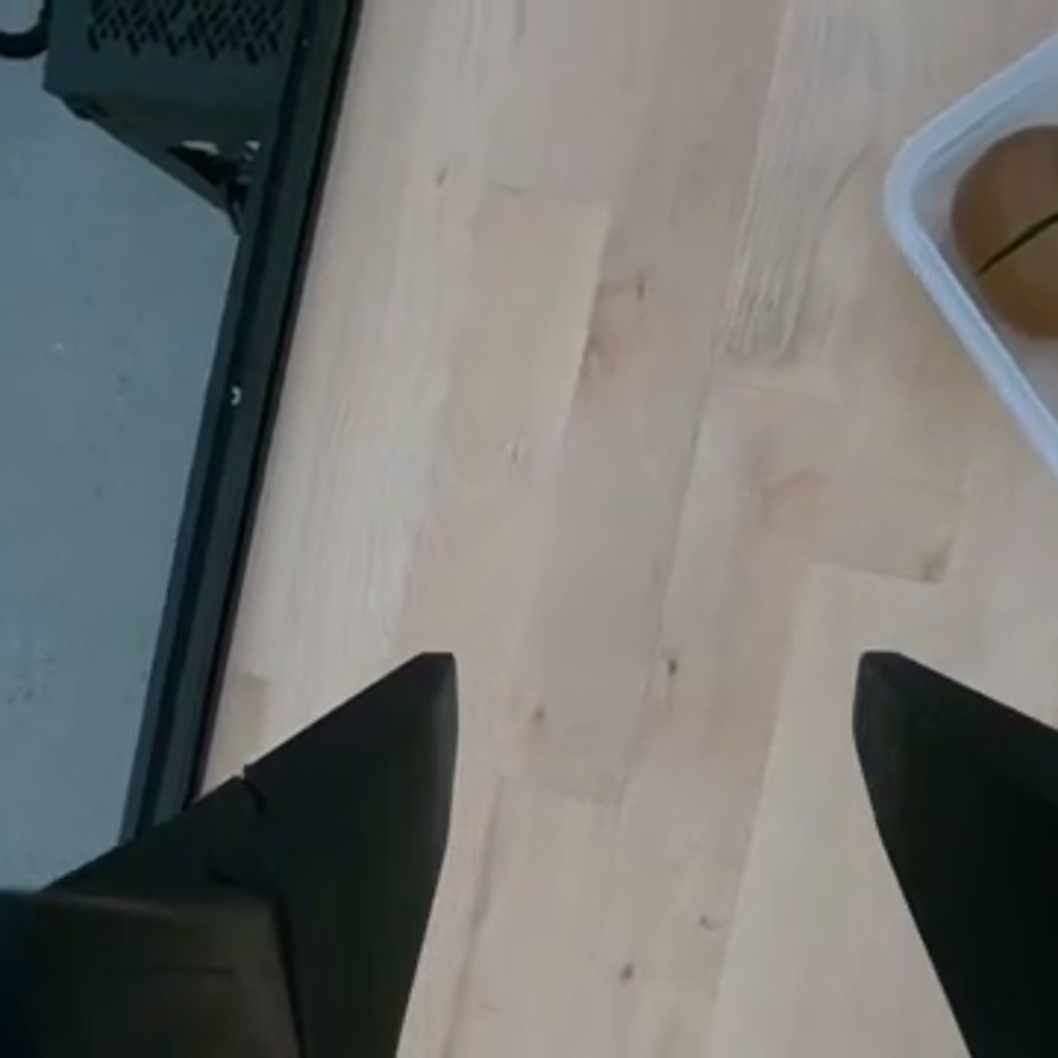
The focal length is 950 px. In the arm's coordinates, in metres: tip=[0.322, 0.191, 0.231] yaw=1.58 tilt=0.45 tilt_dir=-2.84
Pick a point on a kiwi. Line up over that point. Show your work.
Kiwi: at (1038, 230)
Spot straight below the gripper: (700, 641)
Gap right in the image ≈ 0.104 m
Gap up in the image ≈ 0.124 m
Image right, in the arm's axes = (cos(yaw), sin(yaw)) = (cos(1.58), sin(1.58)) = (-0.009, 1.000)
Image up, in the arm's axes = (-sin(yaw), cos(yaw)) = (-1.000, -0.009)
Move = gap right * image right + gap up * image up = 0.104 * (-0.009, 1.000) + 0.124 * (-1.000, -0.009) = (-0.125, 0.103) m
Target = tip + move = (0.322, 0.191) + (-0.125, 0.103) = (0.197, 0.294) m
Length of the move = sqrt((-0.125)^2 + 0.103^2) = 0.162 m
Lined up to begin with (within 0.02 m)? 0.162 >= 0.02, so no
